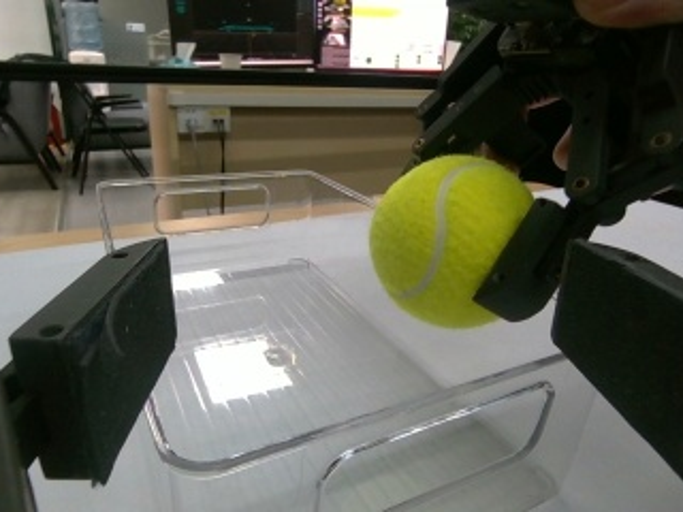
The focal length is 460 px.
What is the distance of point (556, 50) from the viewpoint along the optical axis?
171mm

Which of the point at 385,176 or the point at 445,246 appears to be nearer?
the point at 445,246

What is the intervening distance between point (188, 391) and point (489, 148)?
0.196 meters

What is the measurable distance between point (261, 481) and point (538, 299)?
126mm

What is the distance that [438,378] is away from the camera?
26.9cm

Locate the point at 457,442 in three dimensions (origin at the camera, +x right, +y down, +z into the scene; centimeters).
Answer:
(5.5, 8.8, 22.1)

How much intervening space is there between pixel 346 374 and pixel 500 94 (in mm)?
167

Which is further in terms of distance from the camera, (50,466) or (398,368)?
(398,368)

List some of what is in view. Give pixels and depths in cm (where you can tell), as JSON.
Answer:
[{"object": "yellow tennis ball", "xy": [445, 254], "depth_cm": 15.9}, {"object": "clear plastic tray", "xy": [229, 321]}]

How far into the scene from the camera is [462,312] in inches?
6.53

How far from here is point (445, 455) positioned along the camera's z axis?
21.3cm

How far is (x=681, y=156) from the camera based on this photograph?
0.138m

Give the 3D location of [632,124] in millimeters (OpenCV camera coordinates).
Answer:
(91, -41, 149)

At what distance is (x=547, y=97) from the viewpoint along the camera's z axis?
191mm

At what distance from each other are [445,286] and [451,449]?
97mm

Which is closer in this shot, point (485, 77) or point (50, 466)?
point (50, 466)

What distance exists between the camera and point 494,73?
19.4cm

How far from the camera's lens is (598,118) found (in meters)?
0.152
